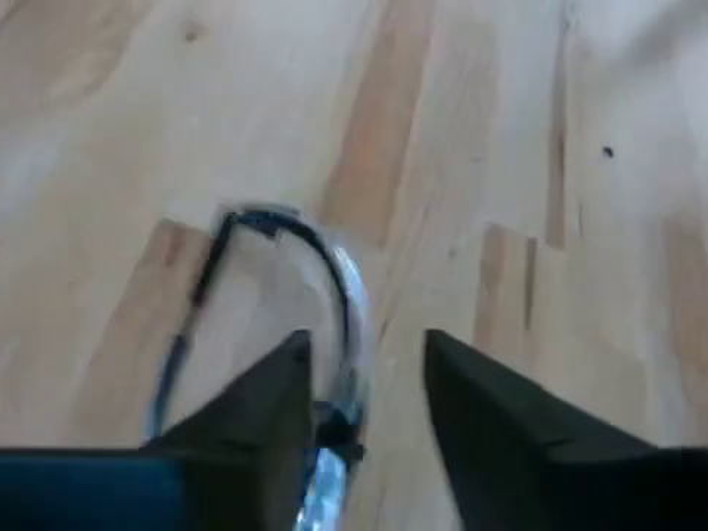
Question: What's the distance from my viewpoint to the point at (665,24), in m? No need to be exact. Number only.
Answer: 0.36

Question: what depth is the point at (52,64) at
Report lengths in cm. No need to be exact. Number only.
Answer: 19

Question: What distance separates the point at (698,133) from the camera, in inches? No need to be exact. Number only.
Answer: 12

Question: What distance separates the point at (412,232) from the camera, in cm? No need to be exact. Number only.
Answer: 21

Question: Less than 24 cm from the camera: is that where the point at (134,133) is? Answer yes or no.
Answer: Yes

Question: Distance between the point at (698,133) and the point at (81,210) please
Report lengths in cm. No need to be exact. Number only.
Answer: 35

